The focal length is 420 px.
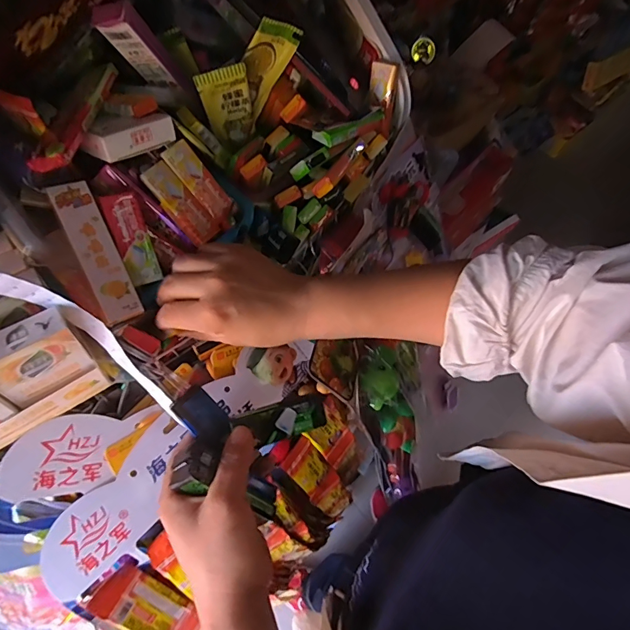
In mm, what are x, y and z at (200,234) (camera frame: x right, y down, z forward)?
(-109, -76, 395)

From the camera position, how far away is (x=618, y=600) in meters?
0.180

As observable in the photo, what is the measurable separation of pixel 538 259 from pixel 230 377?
0.292 meters

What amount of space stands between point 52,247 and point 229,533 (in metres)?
0.263

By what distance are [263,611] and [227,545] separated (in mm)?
59

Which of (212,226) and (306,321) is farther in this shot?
(212,226)

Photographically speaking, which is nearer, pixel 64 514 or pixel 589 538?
pixel 589 538

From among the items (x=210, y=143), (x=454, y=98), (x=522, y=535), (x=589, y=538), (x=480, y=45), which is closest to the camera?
(x=589, y=538)

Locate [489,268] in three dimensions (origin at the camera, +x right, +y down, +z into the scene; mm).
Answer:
(134, -36, 320)

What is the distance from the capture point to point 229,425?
13.19 inches

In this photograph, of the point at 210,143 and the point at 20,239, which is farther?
the point at 210,143

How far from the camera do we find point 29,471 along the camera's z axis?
33.2cm

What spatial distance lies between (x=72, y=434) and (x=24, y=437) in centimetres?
3.3

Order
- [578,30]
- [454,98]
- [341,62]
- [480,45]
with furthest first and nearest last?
[578,30]
[480,45]
[454,98]
[341,62]

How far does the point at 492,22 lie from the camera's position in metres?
0.912

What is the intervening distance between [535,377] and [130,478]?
13.77 inches

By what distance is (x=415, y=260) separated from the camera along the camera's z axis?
0.554m

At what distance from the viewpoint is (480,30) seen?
932 millimetres

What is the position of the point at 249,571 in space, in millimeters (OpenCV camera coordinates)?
(-43, 169, 275)

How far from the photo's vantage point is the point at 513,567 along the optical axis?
0.706 ft

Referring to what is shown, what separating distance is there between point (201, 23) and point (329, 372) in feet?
1.185

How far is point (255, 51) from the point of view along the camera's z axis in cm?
37.8

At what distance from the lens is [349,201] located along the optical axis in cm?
46.6
